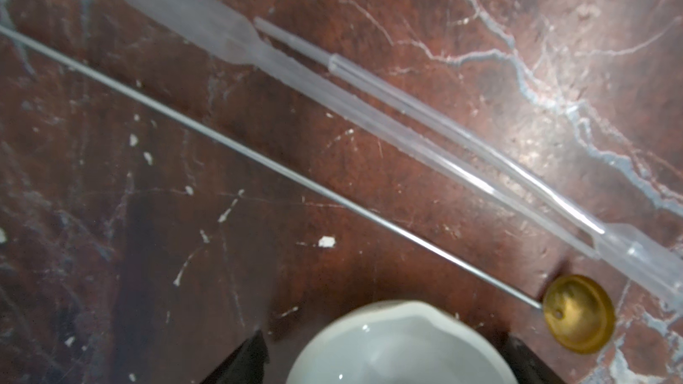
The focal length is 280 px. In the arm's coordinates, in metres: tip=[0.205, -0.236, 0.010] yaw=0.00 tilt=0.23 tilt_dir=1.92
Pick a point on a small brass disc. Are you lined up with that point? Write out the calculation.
Small brass disc: at (577, 304)
Spot straight below the gripper: (380, 356)
Offset right in the image: about 0.057 m
Offset up in the image: about 0.023 m
Image right, in the arm's axes = (cos(yaw), sin(yaw)) = (cos(0.00), sin(0.00)) = (1.000, 0.000)
Image up, in the arm's axes = (-sin(yaw), cos(yaw)) = (0.000, 1.000)
Move = offset right * image right + offset up * image up = 0.057 * (1.000, 0.000) + 0.023 * (0.000, 1.000) = (0.057, 0.023) m
New position = tip + move = (0.205, -0.236) + (0.057, 0.023) = (0.262, -0.213) m
Length of the move = sqrt(0.057^2 + 0.023^2) = 0.061 m
Lined up (within 0.02 m)? 0.061 >= 0.02, so no
